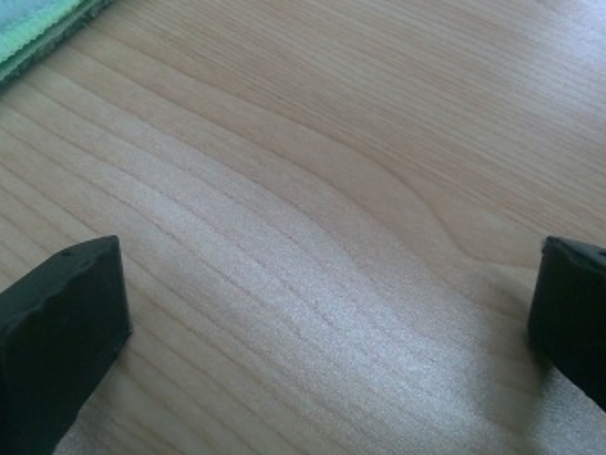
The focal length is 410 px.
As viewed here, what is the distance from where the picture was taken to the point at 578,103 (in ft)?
0.42

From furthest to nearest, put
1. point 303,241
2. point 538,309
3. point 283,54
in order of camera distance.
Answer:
point 283,54 → point 303,241 → point 538,309

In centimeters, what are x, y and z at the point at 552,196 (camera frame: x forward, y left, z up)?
(11.4, -6.8, 0.9)

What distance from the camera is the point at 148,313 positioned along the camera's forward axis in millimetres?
96

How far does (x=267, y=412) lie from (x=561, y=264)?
65mm

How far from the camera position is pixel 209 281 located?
0.10m

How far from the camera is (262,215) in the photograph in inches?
4.28

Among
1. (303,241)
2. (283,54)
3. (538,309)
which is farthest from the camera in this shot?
(283,54)

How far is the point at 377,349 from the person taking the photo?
0.09 metres

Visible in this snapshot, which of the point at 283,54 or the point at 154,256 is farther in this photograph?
the point at 283,54

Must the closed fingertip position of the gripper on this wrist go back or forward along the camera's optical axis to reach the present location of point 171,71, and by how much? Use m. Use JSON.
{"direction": "forward", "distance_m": 0.019}

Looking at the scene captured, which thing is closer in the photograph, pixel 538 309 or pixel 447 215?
pixel 538 309

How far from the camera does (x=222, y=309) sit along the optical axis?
97 mm

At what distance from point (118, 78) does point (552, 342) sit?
0.14 m

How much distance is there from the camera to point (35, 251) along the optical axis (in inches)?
4.03

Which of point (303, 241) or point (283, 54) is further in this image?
point (283, 54)

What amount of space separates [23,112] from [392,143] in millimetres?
112

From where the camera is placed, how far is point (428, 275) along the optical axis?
0.10 meters

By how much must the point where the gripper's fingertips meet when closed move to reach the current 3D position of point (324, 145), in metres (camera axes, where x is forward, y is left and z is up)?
(0.007, -0.001, 0.032)

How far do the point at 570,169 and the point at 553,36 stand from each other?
55 millimetres

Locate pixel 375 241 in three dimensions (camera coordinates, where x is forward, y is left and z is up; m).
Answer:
(0.106, -0.019, -0.004)

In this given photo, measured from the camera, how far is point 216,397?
0.09 metres

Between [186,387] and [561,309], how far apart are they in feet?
0.25

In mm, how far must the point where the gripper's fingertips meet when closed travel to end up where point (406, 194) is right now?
29

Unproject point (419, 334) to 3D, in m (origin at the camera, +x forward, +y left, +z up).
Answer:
(0.096, -0.027, -0.025)

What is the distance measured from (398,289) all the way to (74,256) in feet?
0.23

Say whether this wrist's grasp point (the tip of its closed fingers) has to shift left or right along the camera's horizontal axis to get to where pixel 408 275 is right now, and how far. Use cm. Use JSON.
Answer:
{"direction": "right", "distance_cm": 2.0}
